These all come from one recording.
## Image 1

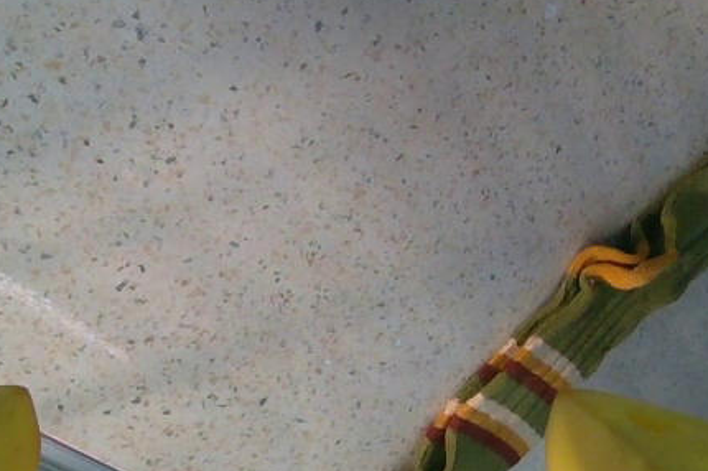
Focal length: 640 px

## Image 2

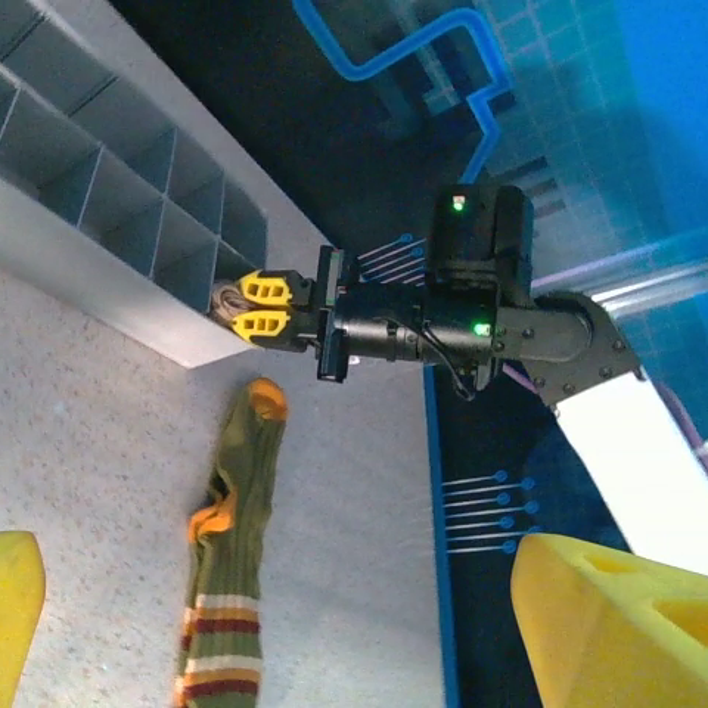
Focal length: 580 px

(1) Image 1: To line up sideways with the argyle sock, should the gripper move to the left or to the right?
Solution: right
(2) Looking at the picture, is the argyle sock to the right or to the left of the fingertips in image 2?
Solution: left
